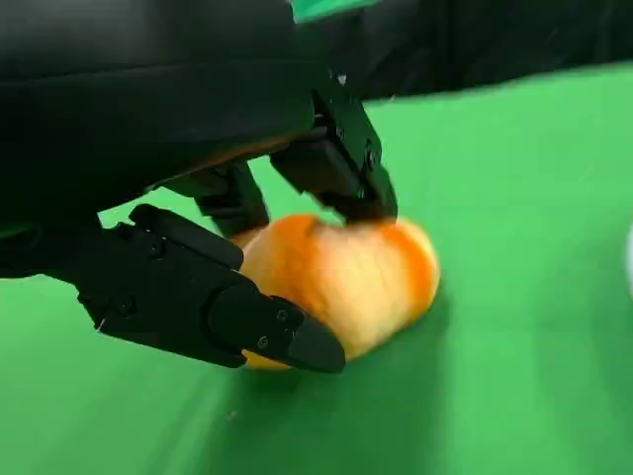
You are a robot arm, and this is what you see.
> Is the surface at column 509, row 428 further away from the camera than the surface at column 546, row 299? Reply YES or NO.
NO.
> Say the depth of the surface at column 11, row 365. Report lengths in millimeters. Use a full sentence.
The surface at column 11, row 365 sits 228 millimeters from the camera.
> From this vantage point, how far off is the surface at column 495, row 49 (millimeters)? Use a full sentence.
Judging by eye, the surface at column 495, row 49 is 878 millimeters from the camera.
